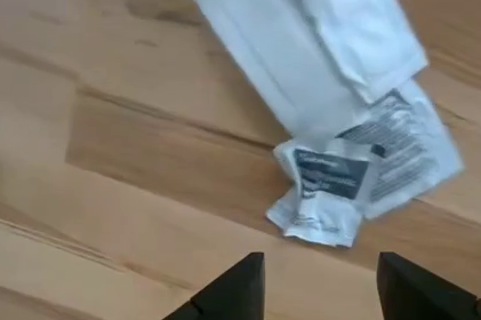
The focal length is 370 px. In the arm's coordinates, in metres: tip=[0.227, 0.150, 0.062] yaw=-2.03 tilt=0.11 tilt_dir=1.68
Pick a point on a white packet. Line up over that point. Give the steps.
White packet: at (331, 168)
Going straight down, the gripper lands at: (328, 186)
Gap right in the image ~ 0.001 m
Gap up in the image ~ 0.008 m
Image right, in the arm's axes = (cos(yaw), sin(yaw)) = (cos(-2.03), sin(-2.03)) = (-0.443, -0.896)
Image up, in the arm's axes = (-sin(yaw), cos(yaw)) = (0.896, -0.443)
Move = gap right * image right + gap up * image up = 0.001 * (-0.443, -0.896) + 0.008 * (0.896, -0.443) = (0.007, -0.004) m
Goal = tip + move = (0.227, 0.150) + (0.007, -0.004) = (0.234, 0.146) m
Length of the move = sqrt(0.007**2 + (-0.004)**2) = 0.008 m
Lined up before the move (within 0.02 m)? 0.008 < 0.02, so yes
